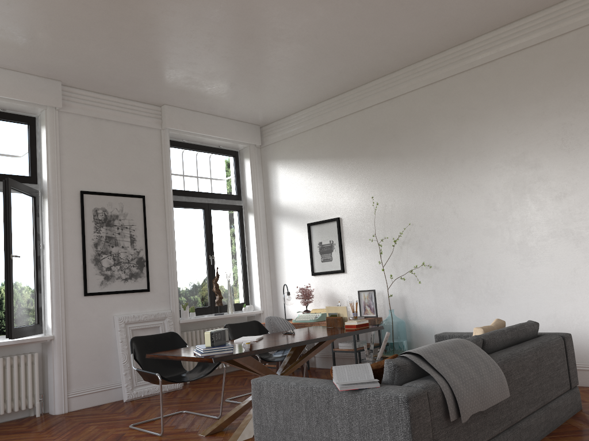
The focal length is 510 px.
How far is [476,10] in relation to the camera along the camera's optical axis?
5.41 metres

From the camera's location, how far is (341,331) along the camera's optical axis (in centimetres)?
520

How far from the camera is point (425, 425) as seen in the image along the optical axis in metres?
2.65

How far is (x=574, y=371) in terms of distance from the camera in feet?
14.3

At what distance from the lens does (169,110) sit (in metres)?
7.37

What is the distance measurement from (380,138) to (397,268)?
5.91ft

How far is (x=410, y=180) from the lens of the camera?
6654mm

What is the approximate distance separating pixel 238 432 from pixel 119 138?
4.37 metres

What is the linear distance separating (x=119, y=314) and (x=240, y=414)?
2.64m

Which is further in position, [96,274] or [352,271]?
[352,271]

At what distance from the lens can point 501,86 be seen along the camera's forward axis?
584cm

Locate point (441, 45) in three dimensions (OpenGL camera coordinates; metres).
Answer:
(1.78, 2.26, -6.18)

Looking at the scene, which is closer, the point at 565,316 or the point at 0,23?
the point at 0,23

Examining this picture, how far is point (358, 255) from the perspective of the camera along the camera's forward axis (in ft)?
23.7

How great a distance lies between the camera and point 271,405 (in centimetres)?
328

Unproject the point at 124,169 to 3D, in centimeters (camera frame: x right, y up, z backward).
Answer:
(-230, 85, -689)

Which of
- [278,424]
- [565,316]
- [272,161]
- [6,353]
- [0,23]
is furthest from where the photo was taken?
[272,161]

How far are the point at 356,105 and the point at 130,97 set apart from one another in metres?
3.14

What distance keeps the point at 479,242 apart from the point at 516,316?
3.03 ft

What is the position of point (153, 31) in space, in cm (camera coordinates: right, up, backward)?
(-147, 209, -530)

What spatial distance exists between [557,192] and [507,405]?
9.53 ft

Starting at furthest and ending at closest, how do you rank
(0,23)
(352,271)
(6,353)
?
(352,271), (6,353), (0,23)

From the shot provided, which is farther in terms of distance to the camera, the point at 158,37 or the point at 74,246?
the point at 74,246
